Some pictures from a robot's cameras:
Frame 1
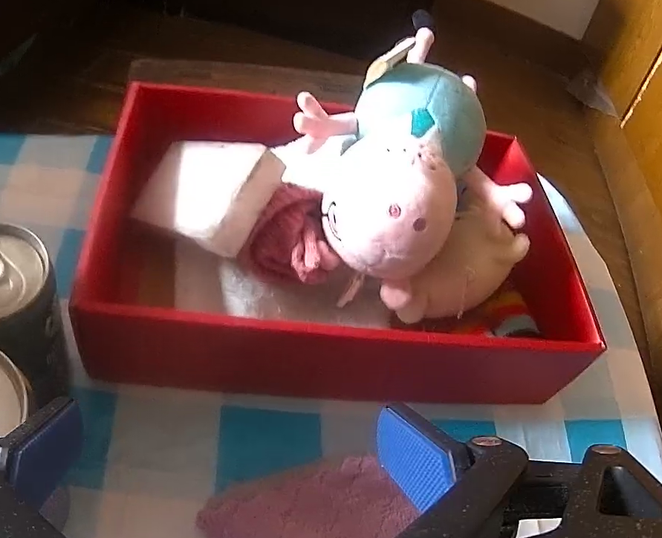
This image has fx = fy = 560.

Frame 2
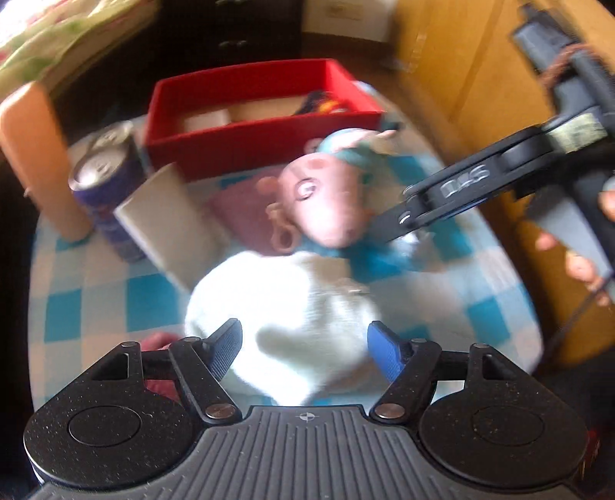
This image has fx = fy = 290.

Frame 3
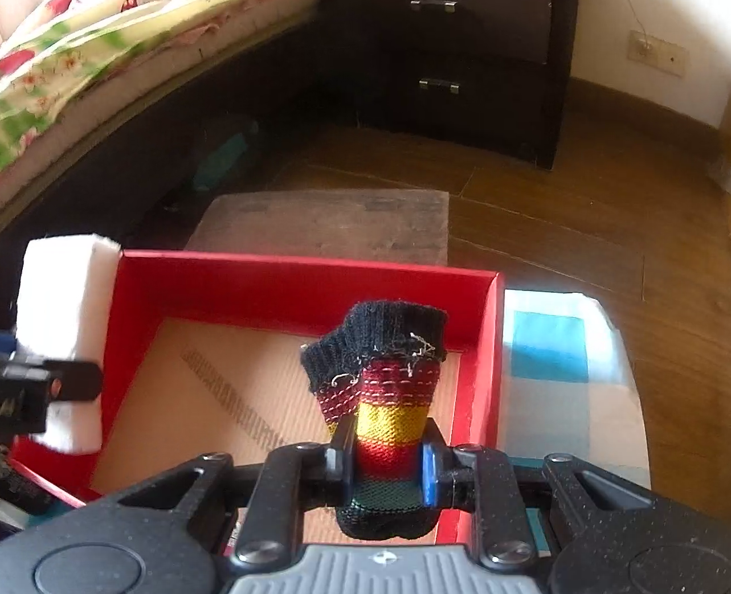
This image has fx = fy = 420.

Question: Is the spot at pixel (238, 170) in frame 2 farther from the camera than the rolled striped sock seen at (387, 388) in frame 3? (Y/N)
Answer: Y

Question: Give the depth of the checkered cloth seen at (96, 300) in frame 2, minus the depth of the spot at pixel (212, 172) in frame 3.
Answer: -0.706 m

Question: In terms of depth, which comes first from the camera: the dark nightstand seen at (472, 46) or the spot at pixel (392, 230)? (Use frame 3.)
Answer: The spot at pixel (392, 230)

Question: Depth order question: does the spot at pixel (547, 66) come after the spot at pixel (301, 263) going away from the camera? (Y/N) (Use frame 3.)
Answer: Y

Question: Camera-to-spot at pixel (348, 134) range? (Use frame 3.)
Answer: 1.025 m

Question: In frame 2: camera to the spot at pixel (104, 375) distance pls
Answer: 0.068 m

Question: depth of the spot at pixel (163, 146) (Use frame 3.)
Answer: 0.617 m

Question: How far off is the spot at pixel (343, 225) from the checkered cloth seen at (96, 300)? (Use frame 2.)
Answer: 0.247 m

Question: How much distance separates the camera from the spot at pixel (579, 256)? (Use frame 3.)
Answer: 0.691 m

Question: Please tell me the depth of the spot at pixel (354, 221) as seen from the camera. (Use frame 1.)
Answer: 0.245 m

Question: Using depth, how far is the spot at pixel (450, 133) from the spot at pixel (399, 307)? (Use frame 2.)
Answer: 0.750 m

